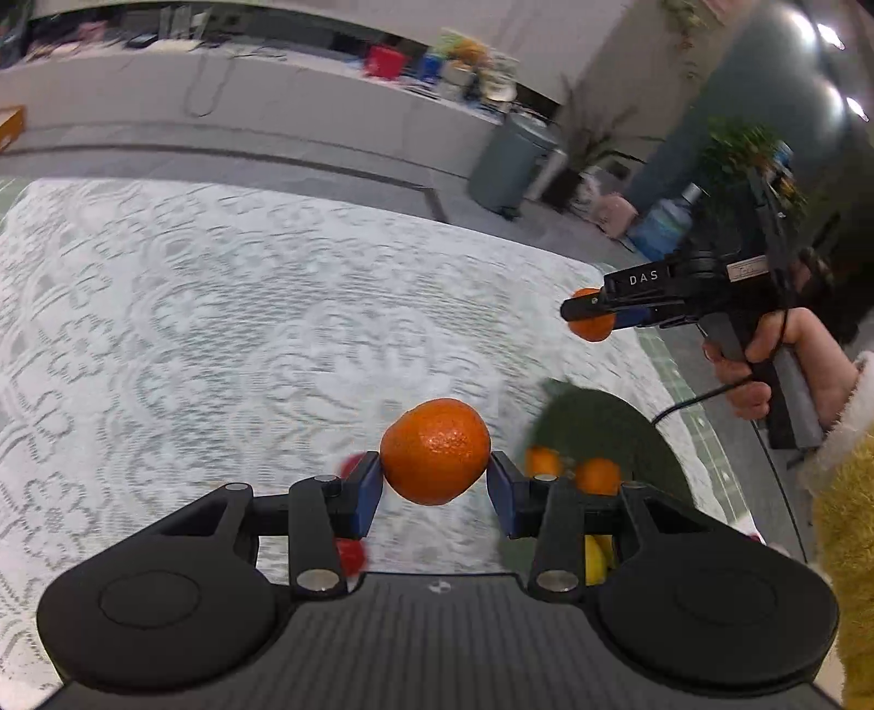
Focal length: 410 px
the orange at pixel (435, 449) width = 4.0 centimeters.
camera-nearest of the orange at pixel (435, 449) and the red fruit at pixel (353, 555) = The orange.
